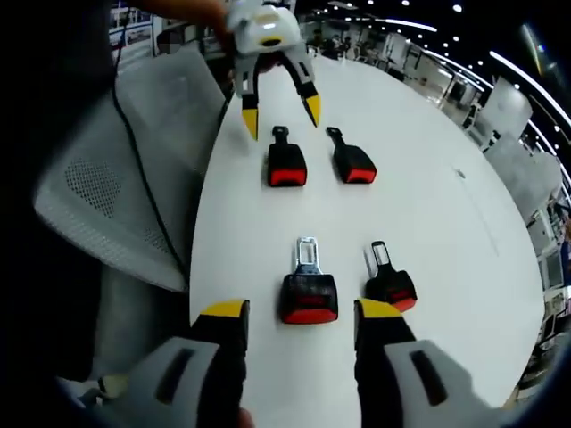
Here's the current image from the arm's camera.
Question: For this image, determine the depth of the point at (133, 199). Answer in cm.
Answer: 13.9 centimeters.

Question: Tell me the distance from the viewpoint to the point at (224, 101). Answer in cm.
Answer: 38.9 centimeters.

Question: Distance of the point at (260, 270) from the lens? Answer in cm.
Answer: 18.6 centimeters.

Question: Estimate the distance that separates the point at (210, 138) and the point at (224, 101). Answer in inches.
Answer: 6.1 inches.

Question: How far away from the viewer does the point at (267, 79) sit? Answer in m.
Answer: 0.511 meters.

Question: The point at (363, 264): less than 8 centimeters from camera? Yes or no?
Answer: No.

